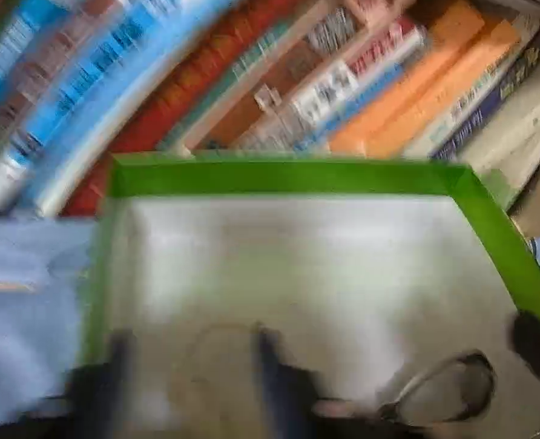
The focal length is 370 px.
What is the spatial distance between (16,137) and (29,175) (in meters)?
0.03

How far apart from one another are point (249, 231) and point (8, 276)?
18.2 cm

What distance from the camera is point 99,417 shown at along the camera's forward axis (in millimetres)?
67

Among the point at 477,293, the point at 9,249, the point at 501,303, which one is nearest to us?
the point at 9,249

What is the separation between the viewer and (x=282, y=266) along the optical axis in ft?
0.88

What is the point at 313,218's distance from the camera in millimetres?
279

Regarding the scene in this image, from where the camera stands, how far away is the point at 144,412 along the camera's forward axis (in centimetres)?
17.3

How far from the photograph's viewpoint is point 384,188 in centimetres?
27.4

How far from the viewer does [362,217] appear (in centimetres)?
28.7

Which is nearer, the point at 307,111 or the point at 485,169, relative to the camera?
the point at 307,111

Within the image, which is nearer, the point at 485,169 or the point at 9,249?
the point at 9,249

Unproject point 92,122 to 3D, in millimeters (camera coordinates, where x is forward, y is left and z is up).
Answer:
(199, 103, 60)

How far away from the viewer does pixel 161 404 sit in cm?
17.9

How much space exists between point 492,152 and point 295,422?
286 mm

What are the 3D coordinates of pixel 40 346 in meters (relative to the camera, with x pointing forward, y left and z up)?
(0.187, 0.138, -0.078)

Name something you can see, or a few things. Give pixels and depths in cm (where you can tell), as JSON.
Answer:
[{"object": "green box", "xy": [282, 174], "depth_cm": 24.7}, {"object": "beige watch", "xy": [221, 392]}]

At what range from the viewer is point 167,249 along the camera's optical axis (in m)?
0.26

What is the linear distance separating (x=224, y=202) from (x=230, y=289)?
5.9 cm
